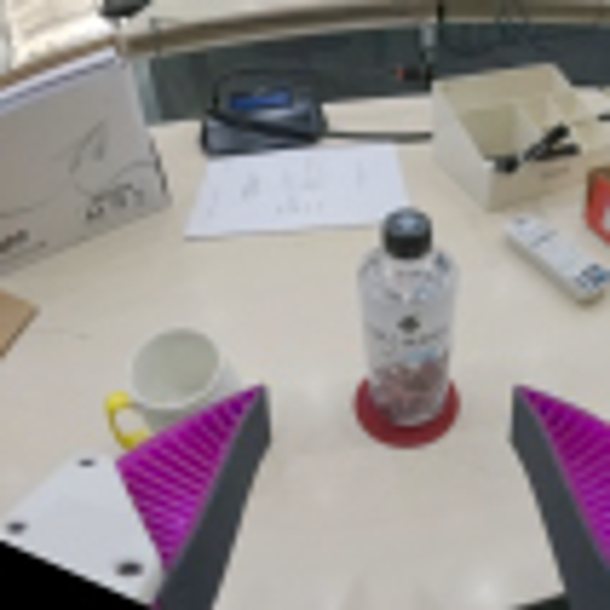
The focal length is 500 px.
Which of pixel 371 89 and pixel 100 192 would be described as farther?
pixel 371 89

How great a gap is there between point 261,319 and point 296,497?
0.20 metres

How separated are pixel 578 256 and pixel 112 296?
0.54 metres

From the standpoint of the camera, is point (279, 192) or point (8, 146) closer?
point (8, 146)

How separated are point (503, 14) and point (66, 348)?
1.89 metres

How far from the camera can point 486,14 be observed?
161.1 cm

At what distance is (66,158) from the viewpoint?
58.0cm

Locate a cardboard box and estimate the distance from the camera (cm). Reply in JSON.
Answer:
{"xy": [43, 158], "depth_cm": 56.4}

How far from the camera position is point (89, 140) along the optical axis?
58.2 centimetres

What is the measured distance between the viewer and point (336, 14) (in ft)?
5.49

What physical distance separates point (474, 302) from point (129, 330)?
1.227 ft

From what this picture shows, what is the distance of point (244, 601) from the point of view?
32.4 cm

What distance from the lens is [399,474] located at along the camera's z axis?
38.6cm

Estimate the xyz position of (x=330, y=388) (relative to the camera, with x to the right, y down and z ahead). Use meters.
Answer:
(0.022, 0.077, 0.457)

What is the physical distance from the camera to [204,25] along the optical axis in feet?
5.61

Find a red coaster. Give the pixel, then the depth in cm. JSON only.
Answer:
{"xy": [405, 434], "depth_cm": 40.9}

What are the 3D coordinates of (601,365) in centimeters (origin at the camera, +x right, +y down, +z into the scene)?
(27.4, 6.9, 41.7)

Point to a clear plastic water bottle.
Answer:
[405, 313]

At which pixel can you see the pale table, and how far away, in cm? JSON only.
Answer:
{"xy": [382, 515], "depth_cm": 36.3}

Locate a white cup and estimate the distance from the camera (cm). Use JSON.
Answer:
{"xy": [181, 371], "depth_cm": 43.7}

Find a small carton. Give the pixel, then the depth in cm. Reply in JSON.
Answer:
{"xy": [515, 123], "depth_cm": 64.7}

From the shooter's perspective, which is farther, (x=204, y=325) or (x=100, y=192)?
(x=100, y=192)

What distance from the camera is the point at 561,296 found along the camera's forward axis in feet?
1.60
